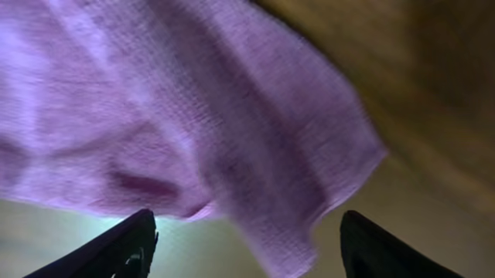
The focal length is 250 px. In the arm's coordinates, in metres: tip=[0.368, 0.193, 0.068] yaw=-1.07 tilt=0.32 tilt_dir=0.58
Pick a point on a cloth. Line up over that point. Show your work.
Cloth: at (255, 137)
Spot straight below the gripper: (247, 191)
Error right in the picture: about 0.004 m
Error up in the picture: about 0.028 m
Picture right, in the arm's axes = (cos(yaw), sin(yaw)) = (cos(-1.07), sin(-1.07)) = (0.480, -0.877)
Picture up, in the arm's axes = (-sin(yaw), cos(yaw)) = (0.877, 0.480)
Move = error right * picture right + error up * picture up = 0.004 * (0.480, -0.877) + 0.028 * (0.877, 0.480) = (0.026, 0.010) m
Target = tip + move = (0.368, 0.193) + (0.026, 0.010) = (0.394, 0.203) m
Length of the move = sqrt(0.026^2 + 0.010^2) = 0.028 m
Lined up before moving (within 0.02 m)? 0.028 >= 0.02, so no
